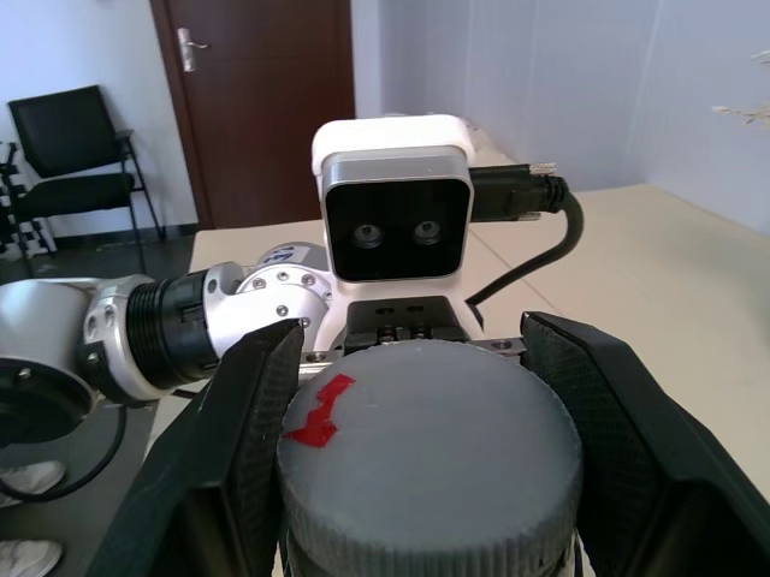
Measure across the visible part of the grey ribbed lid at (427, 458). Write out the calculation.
Physical size ≈ 4.5 cm
Opposite edges: (278, 458), (580, 458)
Apparent size = 580 − 278 = 302 px
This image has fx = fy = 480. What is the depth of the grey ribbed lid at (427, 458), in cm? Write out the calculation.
Distance = focal length × physical size ÷ apparent size = 480 × 4.5 ÷ 302 = 7.2 cm
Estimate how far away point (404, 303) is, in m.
0.15
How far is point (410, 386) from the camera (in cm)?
8.2
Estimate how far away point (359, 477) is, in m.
0.07
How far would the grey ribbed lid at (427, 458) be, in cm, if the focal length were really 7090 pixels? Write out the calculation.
Distance = focal length × physical size ÷ apparent size = 7090 × 4.5 ÷ 302 = 105.6 cm
